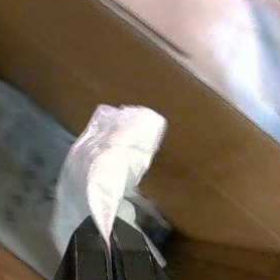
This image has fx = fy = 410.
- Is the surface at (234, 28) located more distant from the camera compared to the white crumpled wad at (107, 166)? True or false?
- true
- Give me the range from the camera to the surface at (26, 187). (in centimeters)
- 46.9 cm
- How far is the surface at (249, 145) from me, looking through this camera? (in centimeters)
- 29.5 cm
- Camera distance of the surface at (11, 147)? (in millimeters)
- 474 mm
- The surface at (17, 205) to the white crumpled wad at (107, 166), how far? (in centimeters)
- 37.4 cm
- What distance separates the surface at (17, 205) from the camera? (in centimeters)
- 44.9 cm
